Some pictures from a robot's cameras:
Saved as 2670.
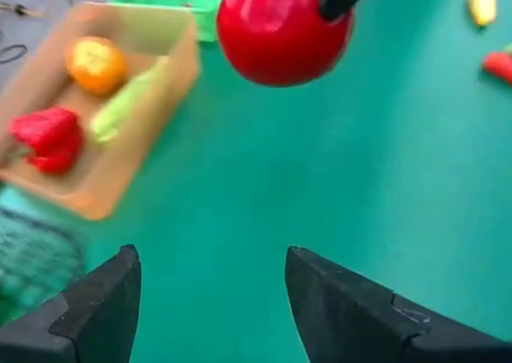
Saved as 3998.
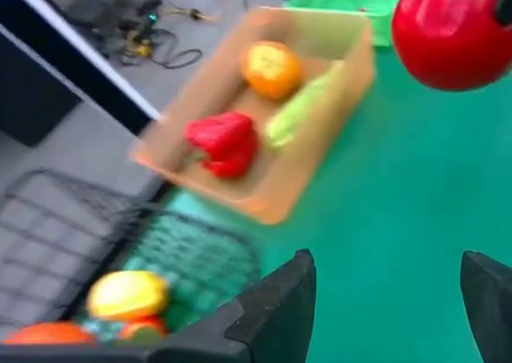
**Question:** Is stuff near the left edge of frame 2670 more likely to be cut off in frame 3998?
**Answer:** no

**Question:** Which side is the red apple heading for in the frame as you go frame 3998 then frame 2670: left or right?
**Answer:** left

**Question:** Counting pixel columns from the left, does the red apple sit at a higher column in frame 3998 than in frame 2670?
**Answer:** yes

